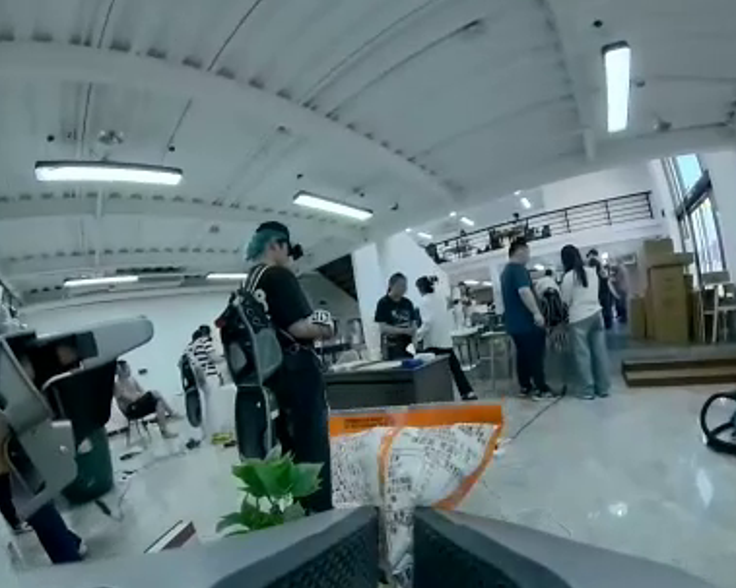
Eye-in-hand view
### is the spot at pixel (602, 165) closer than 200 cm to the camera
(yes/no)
no

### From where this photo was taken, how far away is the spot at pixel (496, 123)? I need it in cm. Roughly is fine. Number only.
271

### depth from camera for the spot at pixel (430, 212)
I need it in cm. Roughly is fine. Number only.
454

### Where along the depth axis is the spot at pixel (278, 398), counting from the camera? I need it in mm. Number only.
1292

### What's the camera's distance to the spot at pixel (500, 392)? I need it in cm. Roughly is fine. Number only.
314

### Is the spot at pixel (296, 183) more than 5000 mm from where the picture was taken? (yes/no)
no

